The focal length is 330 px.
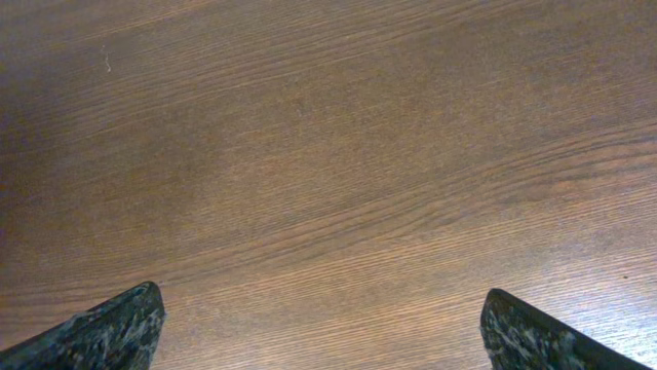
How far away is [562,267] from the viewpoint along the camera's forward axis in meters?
0.258

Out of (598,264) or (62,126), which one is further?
(62,126)

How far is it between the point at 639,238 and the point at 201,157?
369mm

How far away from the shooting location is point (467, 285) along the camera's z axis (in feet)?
0.867

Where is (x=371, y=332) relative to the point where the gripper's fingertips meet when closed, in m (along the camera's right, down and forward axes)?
(0.035, 0.084, 0.172)

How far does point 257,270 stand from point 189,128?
0.491ft

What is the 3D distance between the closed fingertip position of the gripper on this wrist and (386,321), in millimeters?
193

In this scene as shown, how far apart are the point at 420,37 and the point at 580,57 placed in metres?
0.137

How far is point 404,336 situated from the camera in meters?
0.263

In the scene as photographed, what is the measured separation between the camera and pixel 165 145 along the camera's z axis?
0.318 meters

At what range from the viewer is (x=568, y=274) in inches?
10.10

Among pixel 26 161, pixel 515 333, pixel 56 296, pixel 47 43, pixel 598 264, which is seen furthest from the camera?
pixel 47 43

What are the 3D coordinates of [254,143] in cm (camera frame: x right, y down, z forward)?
(-6.9, -3.9, 30.8)

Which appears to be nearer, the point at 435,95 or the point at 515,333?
the point at 515,333

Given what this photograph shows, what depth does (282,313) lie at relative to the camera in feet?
0.913

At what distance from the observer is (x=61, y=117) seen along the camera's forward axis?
33.9 cm

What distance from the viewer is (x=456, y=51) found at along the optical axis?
29.8 cm

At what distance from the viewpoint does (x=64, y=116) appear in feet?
1.111

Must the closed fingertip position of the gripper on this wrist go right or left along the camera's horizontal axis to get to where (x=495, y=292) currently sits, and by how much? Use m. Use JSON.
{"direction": "right", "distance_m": 0.048}

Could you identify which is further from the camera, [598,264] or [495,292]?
[598,264]

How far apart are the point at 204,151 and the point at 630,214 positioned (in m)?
0.361

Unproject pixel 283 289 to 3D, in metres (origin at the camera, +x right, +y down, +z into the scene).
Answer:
(-0.038, 0.087, 0.281)

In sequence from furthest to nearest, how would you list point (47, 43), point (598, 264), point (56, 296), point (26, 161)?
1. point (47, 43)
2. point (26, 161)
3. point (56, 296)
4. point (598, 264)

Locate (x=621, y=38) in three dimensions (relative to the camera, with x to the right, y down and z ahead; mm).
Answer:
(250, -126, 282)

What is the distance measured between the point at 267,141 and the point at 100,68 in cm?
20.3

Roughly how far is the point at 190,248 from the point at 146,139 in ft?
0.384

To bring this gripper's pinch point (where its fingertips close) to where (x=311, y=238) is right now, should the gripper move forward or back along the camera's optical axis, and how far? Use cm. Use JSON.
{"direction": "forward", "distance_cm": 19.1}
